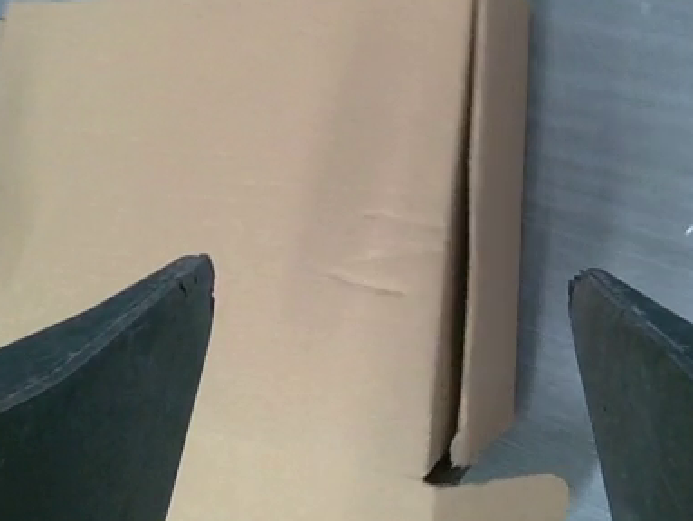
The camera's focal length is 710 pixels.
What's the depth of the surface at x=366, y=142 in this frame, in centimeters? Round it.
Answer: 26cm.
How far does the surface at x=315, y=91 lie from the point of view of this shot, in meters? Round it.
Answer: Roughly 0.27m from the viewpoint.
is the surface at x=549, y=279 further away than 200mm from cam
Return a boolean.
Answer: true
